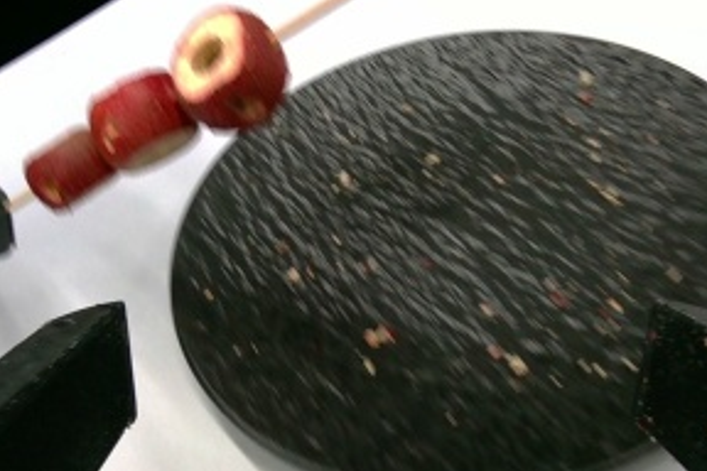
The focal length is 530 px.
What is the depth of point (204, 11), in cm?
39.7
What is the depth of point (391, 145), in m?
0.232
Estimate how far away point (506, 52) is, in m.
0.235
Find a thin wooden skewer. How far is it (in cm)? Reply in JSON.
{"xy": [317, 8], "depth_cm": 35.2}
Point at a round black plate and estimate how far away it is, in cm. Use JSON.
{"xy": [502, 185], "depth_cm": 20.4}
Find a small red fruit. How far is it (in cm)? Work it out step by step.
Location: (231, 74)
Opposite edges: (173, 68), (285, 68)
Size in pixels = 285 − 173 = 112 px
True size ≈ 3.0 cm
Distance = focal length × true size ÷ size in pixels = 530 × 3.0 ÷ 112 = 14.2 cm
